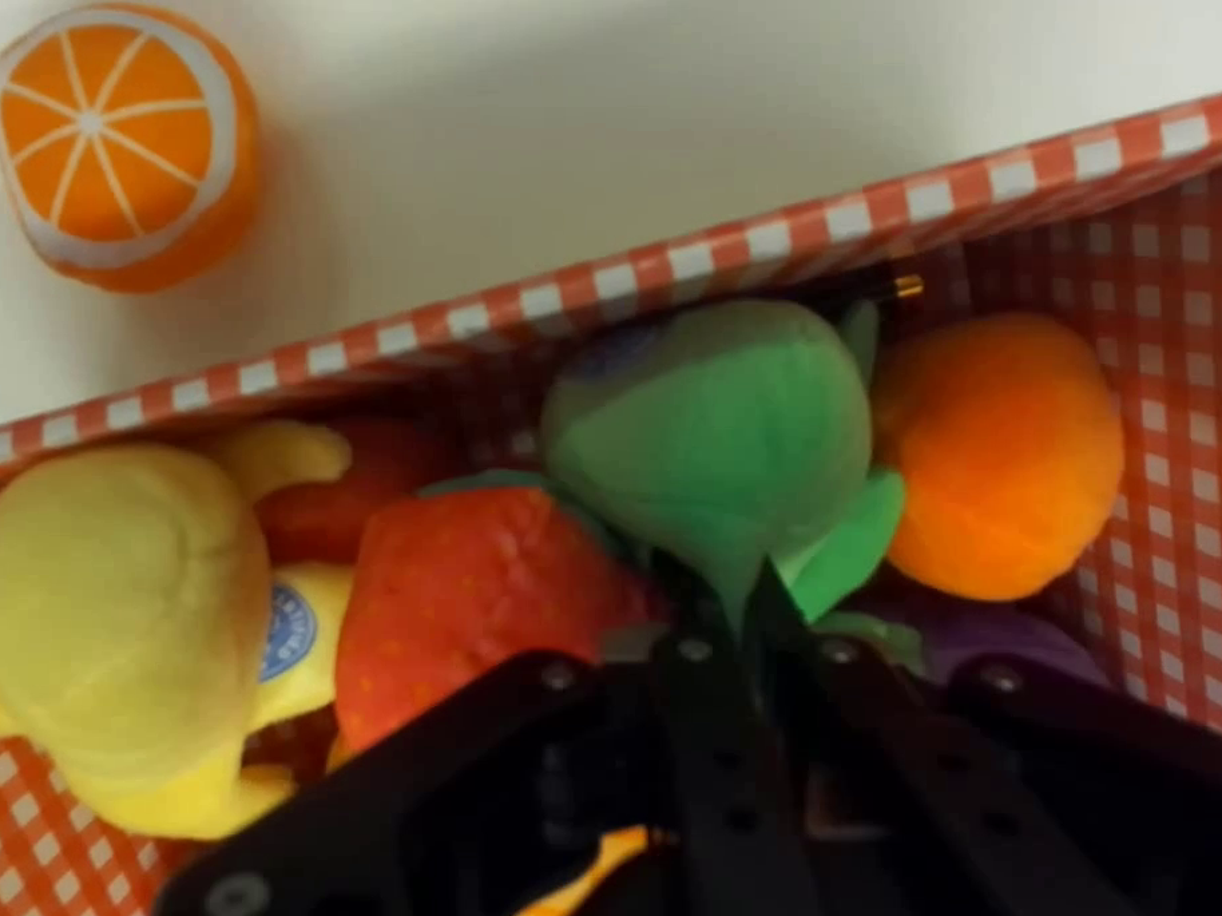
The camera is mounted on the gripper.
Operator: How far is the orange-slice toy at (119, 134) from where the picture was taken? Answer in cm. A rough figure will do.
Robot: 18
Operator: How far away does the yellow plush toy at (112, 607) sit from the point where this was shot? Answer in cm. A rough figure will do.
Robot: 14
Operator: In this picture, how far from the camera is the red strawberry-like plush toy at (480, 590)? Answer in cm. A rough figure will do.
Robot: 16
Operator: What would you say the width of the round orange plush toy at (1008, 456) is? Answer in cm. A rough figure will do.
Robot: 4
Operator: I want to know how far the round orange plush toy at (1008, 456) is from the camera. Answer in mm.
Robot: 177
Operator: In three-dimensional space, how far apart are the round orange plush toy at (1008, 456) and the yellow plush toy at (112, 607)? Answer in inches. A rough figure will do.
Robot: 6
